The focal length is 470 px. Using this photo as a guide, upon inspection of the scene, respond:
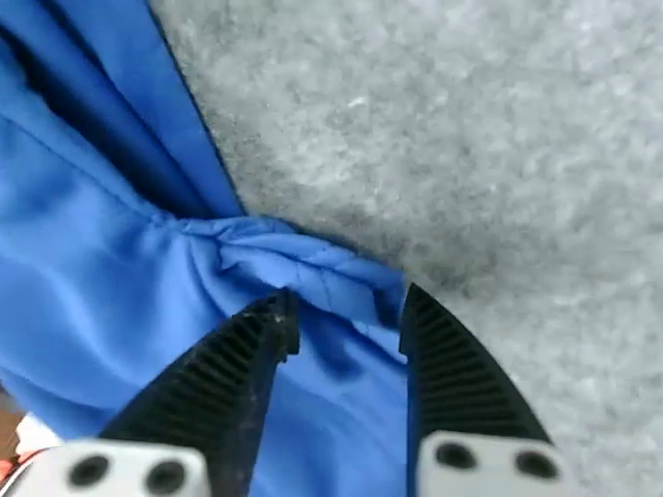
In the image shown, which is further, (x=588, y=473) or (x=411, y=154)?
(x=588, y=473)

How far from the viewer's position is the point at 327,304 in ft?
0.426

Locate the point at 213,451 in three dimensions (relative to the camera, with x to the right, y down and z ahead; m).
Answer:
(-0.019, 0.036, 0.081)

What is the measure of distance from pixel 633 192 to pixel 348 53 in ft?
0.230

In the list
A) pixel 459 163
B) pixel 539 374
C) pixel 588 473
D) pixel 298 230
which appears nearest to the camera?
pixel 459 163

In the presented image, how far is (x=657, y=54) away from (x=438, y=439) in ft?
0.264

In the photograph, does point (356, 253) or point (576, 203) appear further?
point (356, 253)

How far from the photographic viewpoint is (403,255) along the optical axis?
13.1 centimetres

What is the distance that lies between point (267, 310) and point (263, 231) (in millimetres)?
21

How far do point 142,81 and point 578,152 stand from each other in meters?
0.098

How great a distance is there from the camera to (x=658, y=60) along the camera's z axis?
0.087m

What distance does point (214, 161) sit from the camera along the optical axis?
119mm

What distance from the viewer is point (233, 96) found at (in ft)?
0.357

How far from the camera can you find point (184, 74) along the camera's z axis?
10.7 cm

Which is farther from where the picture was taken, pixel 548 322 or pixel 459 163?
pixel 548 322

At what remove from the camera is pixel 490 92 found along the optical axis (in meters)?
0.098

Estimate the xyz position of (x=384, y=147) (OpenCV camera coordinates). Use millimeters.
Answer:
(14, -22, 110)

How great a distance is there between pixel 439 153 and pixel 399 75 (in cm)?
2.1

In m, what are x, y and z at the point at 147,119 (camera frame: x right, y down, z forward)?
(-0.043, -0.029, 0.113)

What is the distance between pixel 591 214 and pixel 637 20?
0.044 meters

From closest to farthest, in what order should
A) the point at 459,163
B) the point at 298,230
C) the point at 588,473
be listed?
the point at 459,163
the point at 298,230
the point at 588,473

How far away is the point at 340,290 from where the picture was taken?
0.418 feet

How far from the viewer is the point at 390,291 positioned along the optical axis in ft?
0.427
